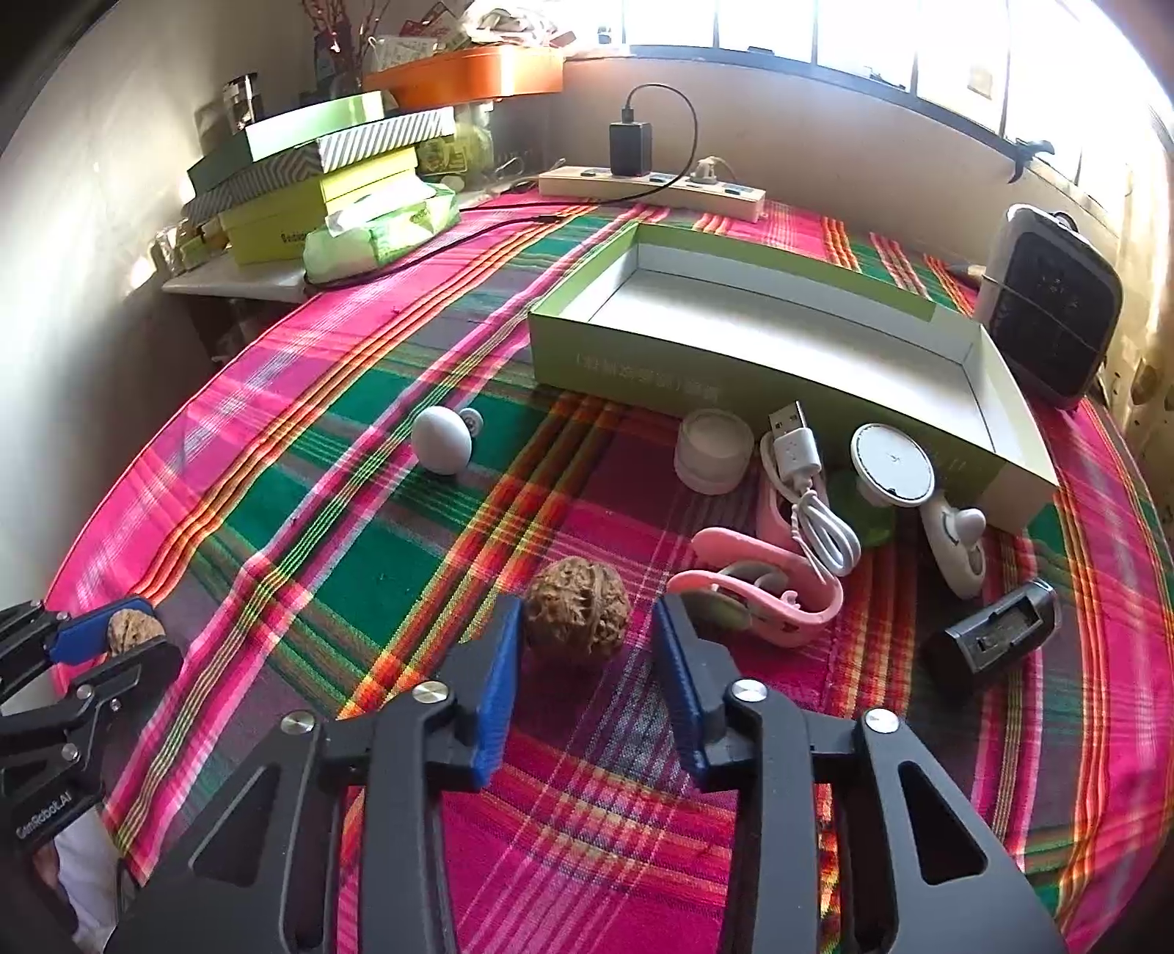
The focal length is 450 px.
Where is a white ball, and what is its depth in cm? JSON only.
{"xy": [442, 442], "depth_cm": 15.3}
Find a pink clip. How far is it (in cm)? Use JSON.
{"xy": [789, 617], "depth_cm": 10.8}
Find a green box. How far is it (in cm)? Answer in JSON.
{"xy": [670, 319], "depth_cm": 23.2}
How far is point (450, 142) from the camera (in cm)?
46.1
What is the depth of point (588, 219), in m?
0.366
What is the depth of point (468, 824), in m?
0.091
